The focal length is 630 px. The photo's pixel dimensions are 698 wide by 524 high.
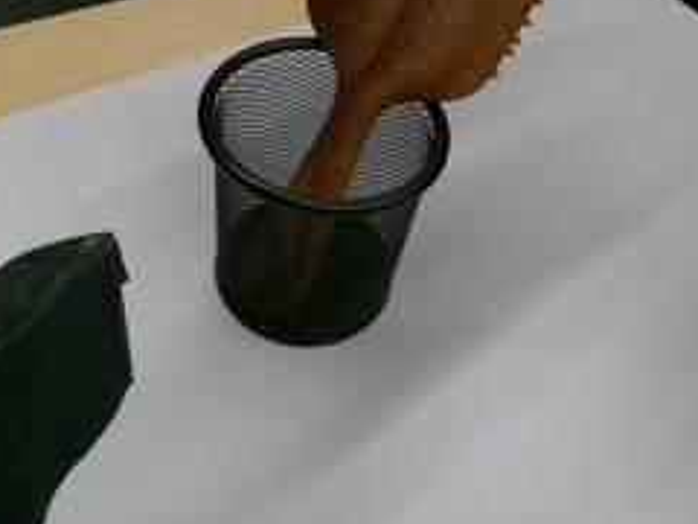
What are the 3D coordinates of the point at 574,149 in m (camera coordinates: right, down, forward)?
(0.141, -0.070, 0.384)

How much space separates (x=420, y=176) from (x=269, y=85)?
0.262 feet

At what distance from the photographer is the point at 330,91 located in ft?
0.89

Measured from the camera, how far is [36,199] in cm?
31.1

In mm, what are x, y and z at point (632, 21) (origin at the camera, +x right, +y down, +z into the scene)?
(225, -190, 482)

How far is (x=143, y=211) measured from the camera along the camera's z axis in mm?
315

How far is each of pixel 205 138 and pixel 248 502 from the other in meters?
0.14

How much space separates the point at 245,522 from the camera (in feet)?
0.78

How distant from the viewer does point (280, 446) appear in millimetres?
255

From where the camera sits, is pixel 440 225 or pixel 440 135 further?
pixel 440 225

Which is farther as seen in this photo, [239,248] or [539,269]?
[539,269]

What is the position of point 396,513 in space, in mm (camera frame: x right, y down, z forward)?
(19, 98, 246)

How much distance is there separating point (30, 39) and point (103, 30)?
43mm

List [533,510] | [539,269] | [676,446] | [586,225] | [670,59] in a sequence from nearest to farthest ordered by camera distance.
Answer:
[533,510] → [676,446] → [539,269] → [586,225] → [670,59]

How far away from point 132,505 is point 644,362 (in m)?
0.24

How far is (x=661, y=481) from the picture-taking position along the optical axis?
26.7 cm

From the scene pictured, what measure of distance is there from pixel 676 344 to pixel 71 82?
37.3 cm

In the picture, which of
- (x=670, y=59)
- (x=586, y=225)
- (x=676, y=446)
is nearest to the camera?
(x=676, y=446)

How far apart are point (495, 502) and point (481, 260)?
12.1 centimetres

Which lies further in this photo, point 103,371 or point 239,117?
point 239,117

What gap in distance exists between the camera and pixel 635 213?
0.36 m

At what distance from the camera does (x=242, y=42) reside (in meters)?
0.41

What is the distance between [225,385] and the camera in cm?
26.7
